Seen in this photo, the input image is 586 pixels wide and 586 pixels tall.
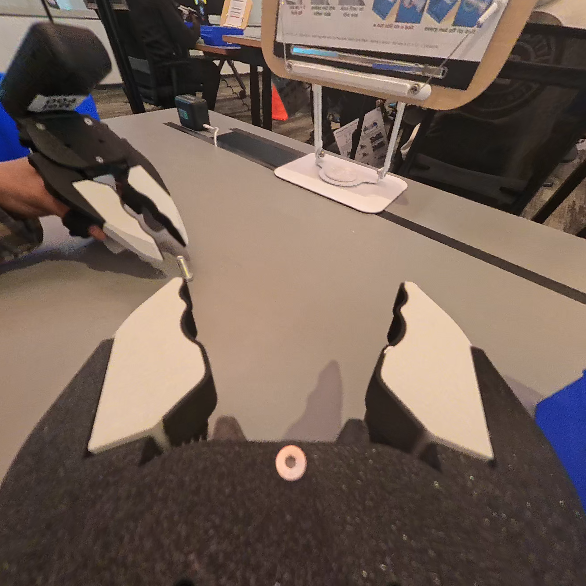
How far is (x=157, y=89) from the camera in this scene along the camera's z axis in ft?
6.532

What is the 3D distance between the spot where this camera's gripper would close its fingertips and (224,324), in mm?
129

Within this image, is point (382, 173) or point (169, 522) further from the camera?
point (382, 173)

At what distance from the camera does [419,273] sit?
31.3 centimetres

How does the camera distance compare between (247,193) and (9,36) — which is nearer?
(247,193)

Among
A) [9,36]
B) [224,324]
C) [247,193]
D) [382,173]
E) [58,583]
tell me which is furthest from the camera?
[9,36]

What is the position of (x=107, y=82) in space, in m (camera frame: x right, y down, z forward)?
(-2.961, -3.366, 3.926)

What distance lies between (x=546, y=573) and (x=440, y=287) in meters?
0.298

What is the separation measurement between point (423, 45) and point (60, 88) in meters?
0.370

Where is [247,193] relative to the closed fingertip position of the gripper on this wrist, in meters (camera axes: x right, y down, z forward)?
(-0.078, -0.161, 0.277)

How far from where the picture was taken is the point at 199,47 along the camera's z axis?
195.4cm

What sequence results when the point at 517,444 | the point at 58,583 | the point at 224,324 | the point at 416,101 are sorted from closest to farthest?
the point at 58,583 → the point at 517,444 → the point at 224,324 → the point at 416,101

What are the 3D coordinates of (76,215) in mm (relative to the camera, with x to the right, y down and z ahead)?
(-206, -74, 234)

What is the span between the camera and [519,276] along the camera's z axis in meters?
0.320

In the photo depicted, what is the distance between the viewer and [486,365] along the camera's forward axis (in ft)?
0.249

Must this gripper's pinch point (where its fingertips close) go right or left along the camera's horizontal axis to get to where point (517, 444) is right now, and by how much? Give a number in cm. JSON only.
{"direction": "right", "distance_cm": 5.2}

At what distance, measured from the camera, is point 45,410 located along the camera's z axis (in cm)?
18.4

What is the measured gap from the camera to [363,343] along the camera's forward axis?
0.786 feet

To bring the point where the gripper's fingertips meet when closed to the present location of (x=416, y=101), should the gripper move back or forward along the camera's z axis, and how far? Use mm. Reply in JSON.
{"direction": "forward", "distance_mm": 177}

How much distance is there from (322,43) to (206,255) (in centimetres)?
33.5

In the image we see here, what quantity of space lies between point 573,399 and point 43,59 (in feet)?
1.426

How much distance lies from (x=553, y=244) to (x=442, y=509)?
1.662ft

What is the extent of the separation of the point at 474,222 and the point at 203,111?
64.0 cm

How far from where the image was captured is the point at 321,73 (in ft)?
1.139

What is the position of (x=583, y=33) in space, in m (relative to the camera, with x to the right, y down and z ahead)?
(0.676, -0.604, 0.572)

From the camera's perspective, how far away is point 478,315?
0.272 m

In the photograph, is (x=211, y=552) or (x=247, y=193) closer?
(x=211, y=552)
